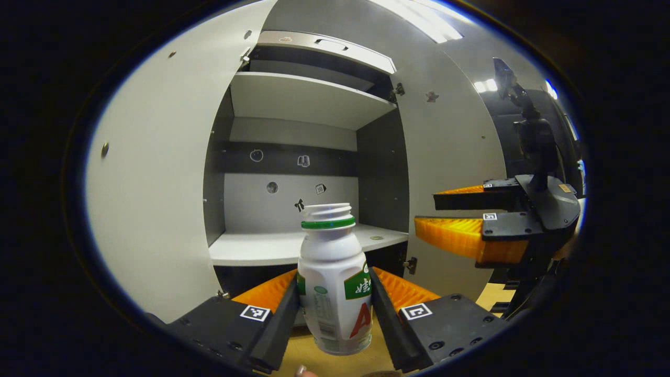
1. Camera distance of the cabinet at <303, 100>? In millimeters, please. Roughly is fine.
410 millimeters from the camera.
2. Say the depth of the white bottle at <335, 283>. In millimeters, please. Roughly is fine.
The camera is 92 millimeters from the white bottle at <335, 283>.
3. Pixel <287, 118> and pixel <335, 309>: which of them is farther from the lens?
Pixel <287, 118> sits farther back.
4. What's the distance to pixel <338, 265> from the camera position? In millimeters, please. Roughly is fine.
Roughly 97 millimeters.
